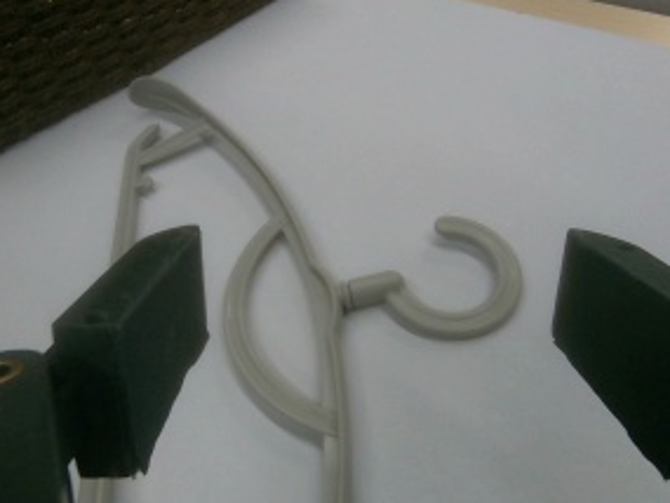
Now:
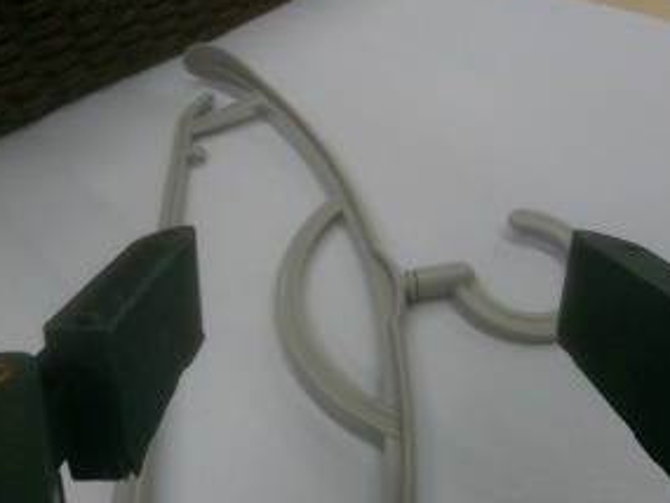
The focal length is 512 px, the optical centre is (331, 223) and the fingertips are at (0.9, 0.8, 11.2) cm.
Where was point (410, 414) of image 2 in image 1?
[346, 414]
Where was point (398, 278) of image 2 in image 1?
[333, 289]
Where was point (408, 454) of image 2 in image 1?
[345, 450]
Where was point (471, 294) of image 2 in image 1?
[401, 300]
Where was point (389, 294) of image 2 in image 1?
[326, 305]
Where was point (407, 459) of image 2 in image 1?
[344, 455]
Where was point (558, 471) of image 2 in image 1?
[482, 454]
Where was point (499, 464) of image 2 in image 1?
[428, 452]
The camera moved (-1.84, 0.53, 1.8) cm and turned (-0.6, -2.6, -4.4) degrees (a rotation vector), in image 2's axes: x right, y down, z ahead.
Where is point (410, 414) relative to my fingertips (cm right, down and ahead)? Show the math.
Same point in image 1: (346, 414)
Lens distortion: small
With the camera's turn undone = (346, 414) rotated by (0.6, 2.6, 4.4) degrees = (355, 410)
Parallax in x = 355 − 410 = -55 px
Pixels from centre = 355 − 331 = 24 px
Depth = (focal length × move right − pixels from centre × move ahead) ÷ parallax = (512 × (-1.84) − 24 × 1.8) ÷ (-55) = (-942.08 − 43.2) ÷ (-55) = -985.28 ÷ (-55) = 17.9 cm
Right of the camera = (x − centre x) × depth ÷ focal length = (410 − 331) × 17.9 ÷ 512 = 2.8 cm
Down from the camera = (y − centre y) × depth ÷ focal length = (414 − 223) × 17.9 ÷ 512 = 6.7 cm
From the fingertips = (right, down, depth) − fingertips = (2.8, 6.7, 17.9) − (0.9, 0.8, 11.2) = (1.9, 5.9, 6.7) cm
Between the fingers? no
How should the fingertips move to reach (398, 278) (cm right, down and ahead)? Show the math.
Same point in image 1: (333, 289)
Lens distortion: small
With the camera's turn undone = (333, 289) rotated by (0.6, 2.6, 4.4) degrees = (351, 284)
Parallax in x = 351 − 398 = -47 px
Pixels from centre = 351 − 331 = 20 px
Depth = (focal length × move right − pixels from centre × move ahead) ÷ parallax = (512 × (-1.84) − 20 × 1.8) ÷ (-47) = (-942.08 − 36) ÷ (-47) = -978.08 ÷ (-47) = 20.8 cm
Right of the camera = (x − centre x) × depth ÷ focal length = (398 − 331) × 20.8 ÷ 512 = 2.7 cm
Down from the camera = (y − centre y) × depth ÷ focal length = (278 − 223) × 20.8 ÷ 512 = 2.2 cm
From the fingertips = (right, down, depth) − fingertips = (2.7, 2.2, 20.8) − (0.9, 0.8, 11.2) = (1.8, 1.4, 9.6) cm
Between the fingers? no
